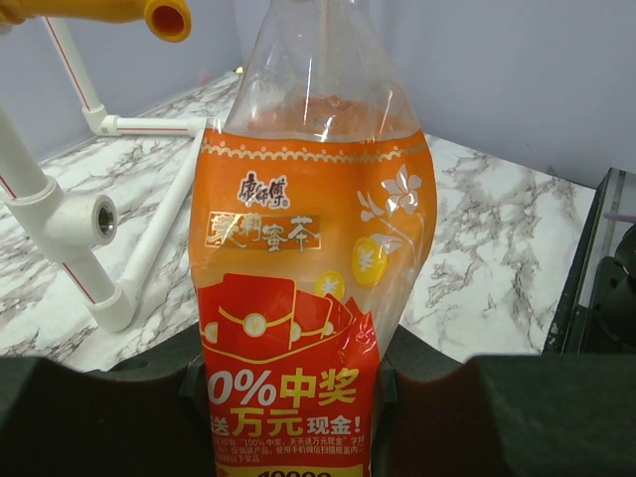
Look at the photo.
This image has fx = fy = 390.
From where this photo was taken, how far away is the wide orange bottle at pixel (308,248)? roughly 0.07 m
How far is the spot at (612,24) located from the wide orange bottle at pixel (308,248)? roughly 0.62 m
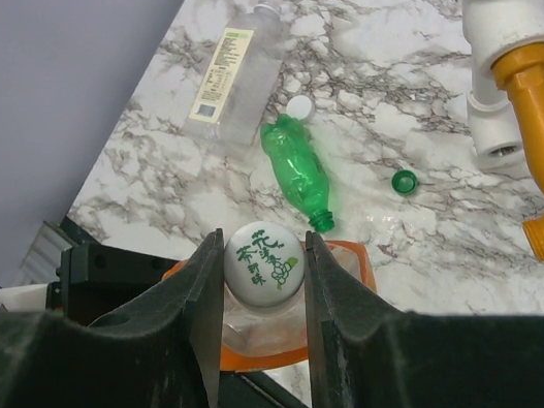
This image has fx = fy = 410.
From where this photo was taken, how far away is the slim green bottle at pixel (298,170)? roughly 0.49 m
How far is the small white cap at pixel (300,108) located from the dark green cap at pixel (404,183)? roughly 0.18 m
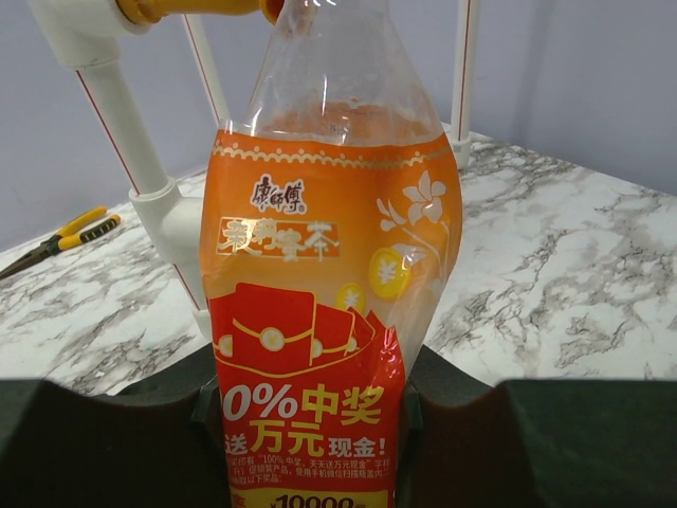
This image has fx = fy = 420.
From where this photo was taken, how far away is the spot at (634,245)? roughly 0.46 m
How far is the wide orange bottle at pixel (316,319) located from the spot at (28,95)? roughly 0.63 m
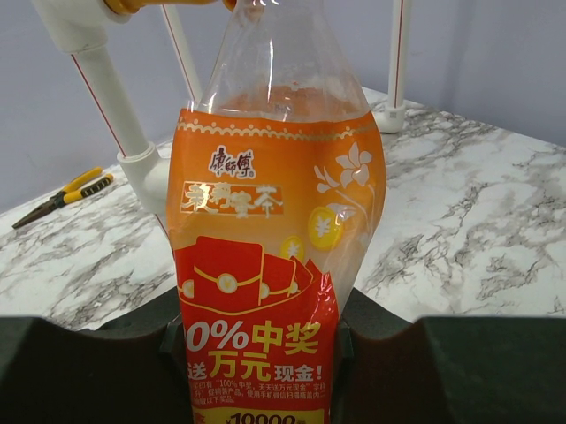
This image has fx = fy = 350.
From where this photo was taken, how far away is the spot at (552,269)? roughly 0.36 m
How far is the orange bottle at pixel (274,265) located from the spot at (341,229)? roughly 0.02 m
